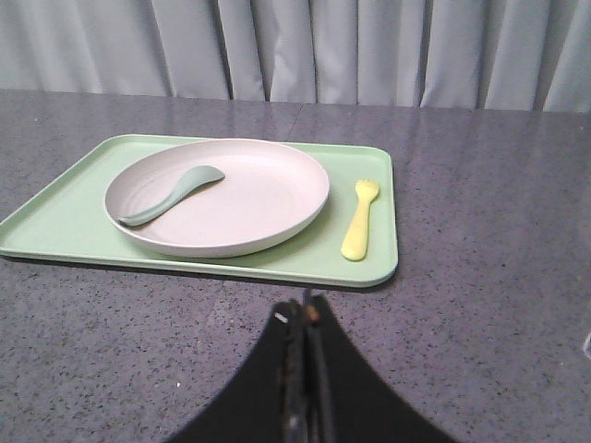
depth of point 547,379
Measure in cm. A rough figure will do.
30
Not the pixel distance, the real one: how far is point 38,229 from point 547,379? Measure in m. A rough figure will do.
0.46
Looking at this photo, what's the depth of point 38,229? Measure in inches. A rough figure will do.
18
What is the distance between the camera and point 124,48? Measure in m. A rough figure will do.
0.79
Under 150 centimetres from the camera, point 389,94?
yep
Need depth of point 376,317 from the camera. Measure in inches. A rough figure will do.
14
